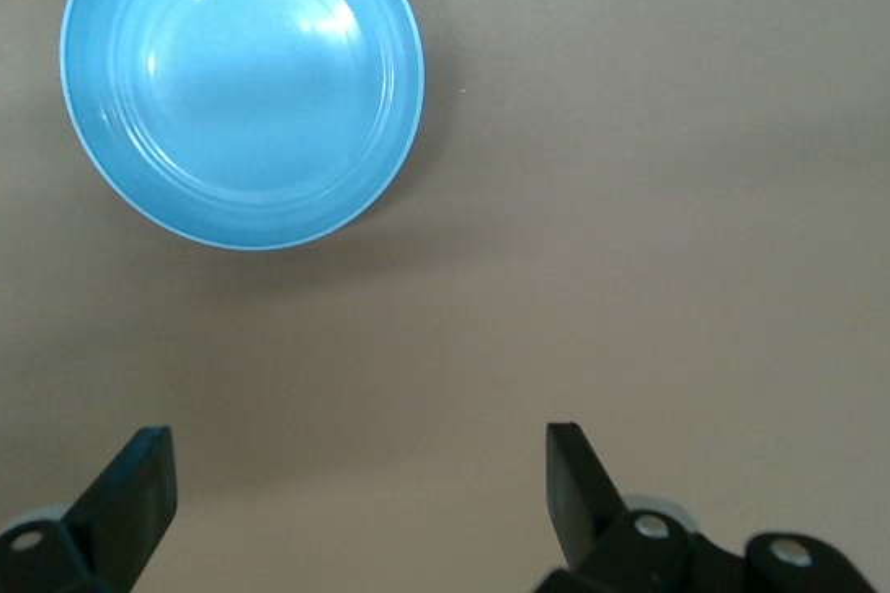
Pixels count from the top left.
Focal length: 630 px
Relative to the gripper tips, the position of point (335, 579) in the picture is lower.
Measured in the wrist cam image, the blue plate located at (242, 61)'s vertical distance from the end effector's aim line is 11.7 cm up.
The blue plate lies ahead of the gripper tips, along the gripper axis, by 21.2 cm.
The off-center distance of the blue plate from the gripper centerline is 7.9 cm left.
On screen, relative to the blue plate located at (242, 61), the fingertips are lower.
